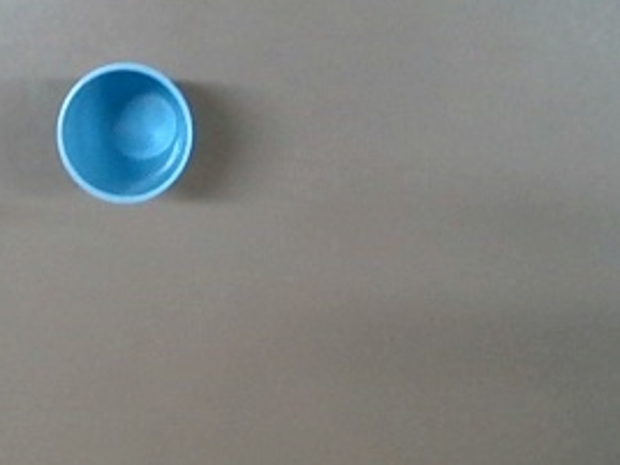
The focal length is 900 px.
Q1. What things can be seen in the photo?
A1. Only a blue cup is in view, resting on a plain surface.

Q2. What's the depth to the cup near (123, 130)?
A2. Approximately 598 millimetres.

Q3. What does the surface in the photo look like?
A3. It is a plain, smooth, greyish-brown surface.

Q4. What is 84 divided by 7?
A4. 12

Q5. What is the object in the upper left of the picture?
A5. It is a round blue cup, seen from above.

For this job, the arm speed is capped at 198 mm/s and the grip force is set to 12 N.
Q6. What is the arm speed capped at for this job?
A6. The arm speed is capped at 198 mm/s.

